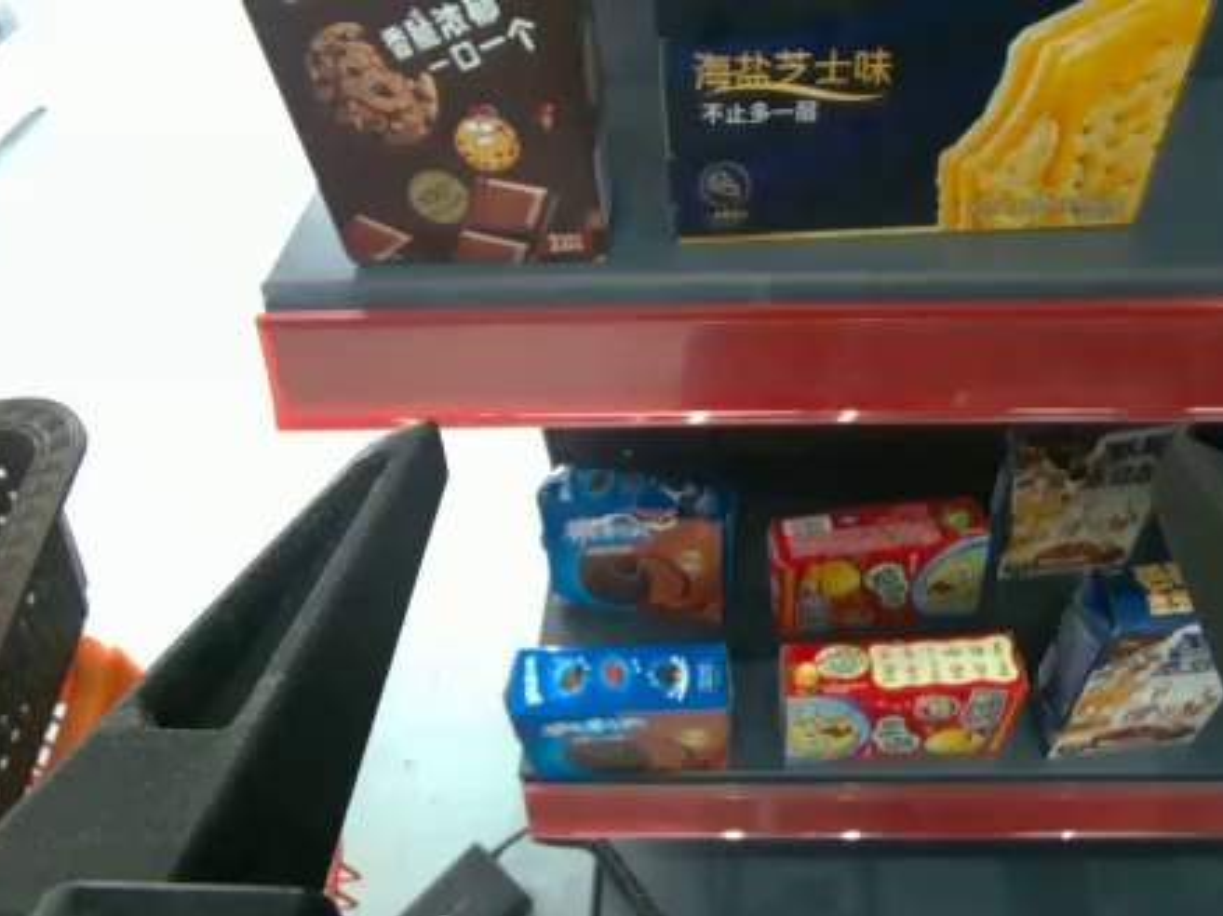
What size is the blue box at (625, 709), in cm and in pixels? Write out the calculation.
Actual size ~ 12.3 cm
Endpoints: (509, 713), (727, 707)
Size in the image = sqrt((727 - 509)**2 + (713 - 707)**2) = 218 px
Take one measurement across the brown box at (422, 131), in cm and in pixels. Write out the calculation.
Actual size ~ 8.3 cm
Endpoints: (297, 131), (596, 131)
Size in the image = 596 - 297 = 299 px
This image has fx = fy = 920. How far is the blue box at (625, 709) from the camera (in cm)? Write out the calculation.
Depth = focal length * actual size / size in the image = 920 * 12.3 / 218 = 51.9 cm
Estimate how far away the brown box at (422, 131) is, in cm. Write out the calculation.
Depth = focal length * actual size / size in the image = 920 * 8.3 / 299 = 25.5 cm
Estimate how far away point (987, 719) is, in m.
0.555
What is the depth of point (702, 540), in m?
0.619
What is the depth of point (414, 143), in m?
0.253
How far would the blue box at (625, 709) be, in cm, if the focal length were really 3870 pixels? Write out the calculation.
Depth = focal length * actual size / size in the image = 3870 * 12.3 / 218 = 218.4 cm
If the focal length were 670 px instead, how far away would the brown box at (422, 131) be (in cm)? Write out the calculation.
Depth = focal length * actual size / size in the image = 670 * 8.3 / 299 = 18.6 cm
